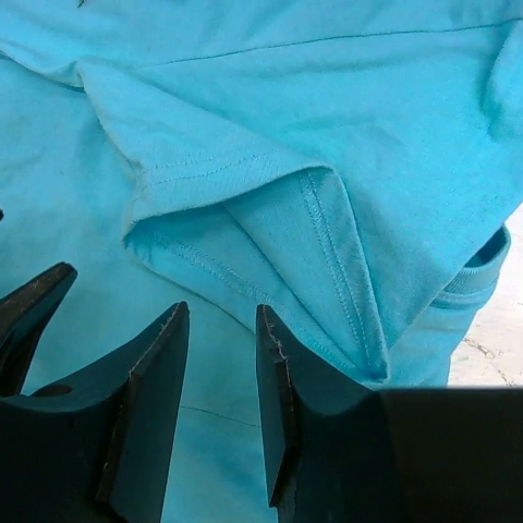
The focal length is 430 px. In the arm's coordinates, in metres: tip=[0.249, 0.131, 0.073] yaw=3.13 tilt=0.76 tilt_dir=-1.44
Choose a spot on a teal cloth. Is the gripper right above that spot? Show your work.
Teal cloth: at (324, 162)
Going straight down, the gripper lands at: (241, 286)
Error right in the picture ≈ 0.036 m
Error up in the picture ≈ 0.056 m
Picture right, in the arm's axes = (cos(yaw), sin(yaw)) = (cos(3.13), sin(3.13)) = (-1.000, 0.012)
Picture up, in the arm's axes = (-sin(yaw), cos(yaw)) = (-0.012, -1.000)
Move = error right · picture right + error up · picture up = 0.036 · (-1.000, 0.012) + 0.056 · (-0.012, -1.000) = (-0.037, -0.056) m
New position = tip + move = (0.249, 0.131) + (-0.037, -0.056) = (0.212, 0.075) m
Distance to move = √((-0.037)² + (-0.056)²) = 0.067 m
Lined up (within 0.02 m)? 0.067 ≥ 0.02, so no
